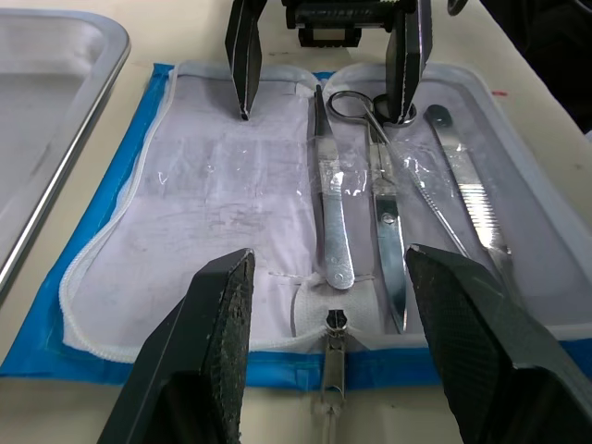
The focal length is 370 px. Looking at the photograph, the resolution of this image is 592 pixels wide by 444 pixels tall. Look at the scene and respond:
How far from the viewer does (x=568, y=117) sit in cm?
18.6

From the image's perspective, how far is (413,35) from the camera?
160 millimetres

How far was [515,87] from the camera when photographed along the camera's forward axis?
0.672 ft

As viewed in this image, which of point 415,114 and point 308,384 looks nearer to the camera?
point 308,384

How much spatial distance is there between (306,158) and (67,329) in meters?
0.109

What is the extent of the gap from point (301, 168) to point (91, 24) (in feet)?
0.486

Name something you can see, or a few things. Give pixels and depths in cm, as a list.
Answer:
- instruments [384,190]: 15.0 cm

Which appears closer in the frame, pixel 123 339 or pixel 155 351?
pixel 155 351

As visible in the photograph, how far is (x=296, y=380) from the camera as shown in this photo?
105 mm

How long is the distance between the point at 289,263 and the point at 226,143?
2.76 inches

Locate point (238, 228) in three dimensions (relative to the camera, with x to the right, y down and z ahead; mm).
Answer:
(-23, 3, 137)

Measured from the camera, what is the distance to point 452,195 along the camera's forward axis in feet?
0.485

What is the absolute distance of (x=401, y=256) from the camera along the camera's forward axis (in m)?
0.130

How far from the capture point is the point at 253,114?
182 millimetres

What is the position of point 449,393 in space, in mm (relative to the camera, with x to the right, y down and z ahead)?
(32, 37, 76)

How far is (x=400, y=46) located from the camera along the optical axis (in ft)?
0.530

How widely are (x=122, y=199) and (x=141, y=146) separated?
33 millimetres

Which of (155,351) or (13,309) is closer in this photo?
(155,351)
